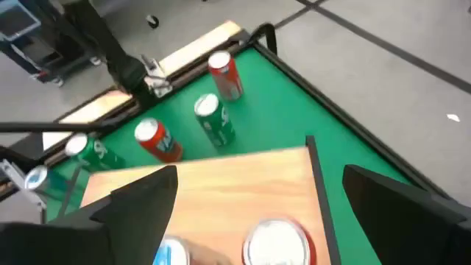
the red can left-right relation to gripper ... Right.
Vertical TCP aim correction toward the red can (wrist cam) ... Down.
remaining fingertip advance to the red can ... 59 millimeters.
